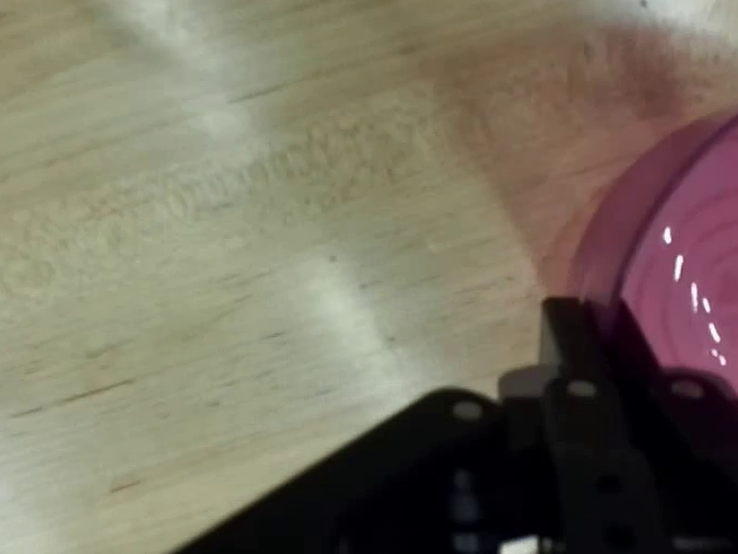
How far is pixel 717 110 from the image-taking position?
7.98 inches

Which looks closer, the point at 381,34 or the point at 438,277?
the point at 381,34

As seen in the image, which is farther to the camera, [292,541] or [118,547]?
[118,547]

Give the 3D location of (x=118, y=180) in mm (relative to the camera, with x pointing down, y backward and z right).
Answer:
(-24, -203, -61)

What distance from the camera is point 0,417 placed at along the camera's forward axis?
0.23 meters

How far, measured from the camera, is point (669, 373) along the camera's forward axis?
127 mm

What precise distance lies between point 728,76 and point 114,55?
15.2cm

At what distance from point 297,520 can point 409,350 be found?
0.428 ft

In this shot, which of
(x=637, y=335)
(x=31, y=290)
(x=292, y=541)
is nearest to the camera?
(x=292, y=541)

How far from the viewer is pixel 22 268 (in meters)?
0.21

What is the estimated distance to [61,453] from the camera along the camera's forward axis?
0.23 metres

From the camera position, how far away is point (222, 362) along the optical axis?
0.22 m

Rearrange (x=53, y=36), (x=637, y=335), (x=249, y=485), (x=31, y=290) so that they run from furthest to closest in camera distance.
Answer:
(x=249, y=485) > (x=31, y=290) > (x=53, y=36) > (x=637, y=335)

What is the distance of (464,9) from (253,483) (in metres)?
0.14

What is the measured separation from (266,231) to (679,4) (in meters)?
0.12

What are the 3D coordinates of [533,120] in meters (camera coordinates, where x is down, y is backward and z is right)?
(-0.040, -0.202, 0.042)

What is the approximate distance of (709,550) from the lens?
3.64 inches

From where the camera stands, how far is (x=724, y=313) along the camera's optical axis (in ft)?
0.65

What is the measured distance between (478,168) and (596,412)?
0.331 feet

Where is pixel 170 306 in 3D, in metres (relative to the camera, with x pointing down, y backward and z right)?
(0.008, -0.216, -0.052)

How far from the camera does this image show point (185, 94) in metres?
0.20

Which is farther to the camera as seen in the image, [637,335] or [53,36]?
[53,36]

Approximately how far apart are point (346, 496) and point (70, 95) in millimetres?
135
